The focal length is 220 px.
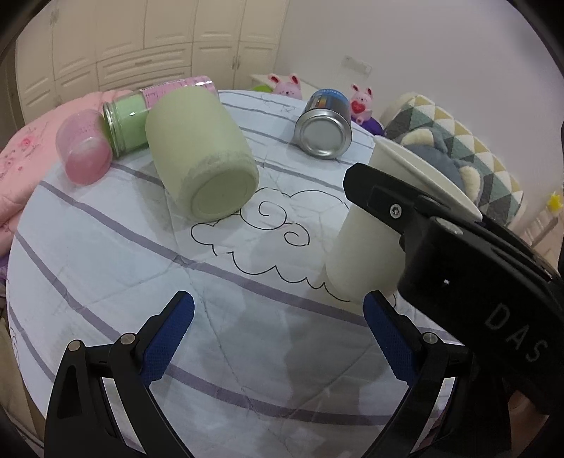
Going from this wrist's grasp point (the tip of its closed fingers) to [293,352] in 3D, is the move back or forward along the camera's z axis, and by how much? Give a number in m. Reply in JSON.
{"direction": "back", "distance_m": 0.021}

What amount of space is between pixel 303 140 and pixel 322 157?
0.029 metres

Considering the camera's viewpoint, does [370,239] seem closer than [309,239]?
Yes

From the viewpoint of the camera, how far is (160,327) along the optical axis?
0.075 meters

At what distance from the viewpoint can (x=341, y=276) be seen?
0.126 meters

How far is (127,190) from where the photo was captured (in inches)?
6.21

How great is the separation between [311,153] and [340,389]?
0.227m

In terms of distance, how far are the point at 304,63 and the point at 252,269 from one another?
180.9 cm

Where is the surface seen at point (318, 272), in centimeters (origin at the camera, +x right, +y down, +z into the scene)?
(2.8, 2.7, 14.6)

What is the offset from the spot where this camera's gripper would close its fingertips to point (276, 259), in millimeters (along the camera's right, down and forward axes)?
(-1, -17, 16)

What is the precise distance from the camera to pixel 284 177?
20.3 cm

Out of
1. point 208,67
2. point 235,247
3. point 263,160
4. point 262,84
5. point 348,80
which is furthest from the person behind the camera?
point 208,67

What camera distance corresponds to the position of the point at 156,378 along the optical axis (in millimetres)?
61

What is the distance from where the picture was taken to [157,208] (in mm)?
154

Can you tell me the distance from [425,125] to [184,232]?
37.13 inches

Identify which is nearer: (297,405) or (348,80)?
(297,405)

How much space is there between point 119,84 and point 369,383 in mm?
1980

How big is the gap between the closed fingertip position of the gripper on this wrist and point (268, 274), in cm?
1.2

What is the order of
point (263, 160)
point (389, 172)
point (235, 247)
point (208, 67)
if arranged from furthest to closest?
point (208, 67) → point (263, 160) → point (235, 247) → point (389, 172)

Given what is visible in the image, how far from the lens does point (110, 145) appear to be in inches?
6.07

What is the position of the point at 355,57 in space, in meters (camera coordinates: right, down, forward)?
(0.482, -1.084, 0.957)

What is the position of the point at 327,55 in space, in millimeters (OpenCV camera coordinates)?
(351, -1237, 1112)

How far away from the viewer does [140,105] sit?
0.158m

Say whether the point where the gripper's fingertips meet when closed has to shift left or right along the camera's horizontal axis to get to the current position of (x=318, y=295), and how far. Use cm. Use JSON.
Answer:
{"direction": "right", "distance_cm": 2.7}

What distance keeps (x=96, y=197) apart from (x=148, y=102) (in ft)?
0.353

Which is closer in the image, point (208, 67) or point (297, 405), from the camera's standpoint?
point (297, 405)

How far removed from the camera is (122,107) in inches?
5.77
